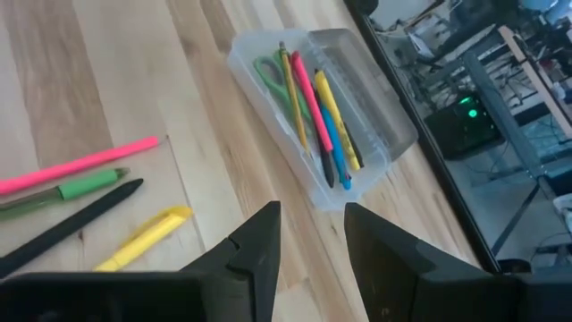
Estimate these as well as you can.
Q: If you scanned the image starting at its right edge, which would you reach last, the green pen near (82, 186) or the yellow pen near (324, 92)?
A: the green pen
Q: Going sideways from the right border of the picture to the green pen near (82, 186), would the path cross the yellow pen near (324, 92)'s horizontal position?
A: yes
Q: Assuming the black pen near (56, 233) and the yellow pen near (324, 92) were identical in real size, which would cover more pixels, the yellow pen near (324, 92) or the black pen near (56, 233)?
A: the black pen
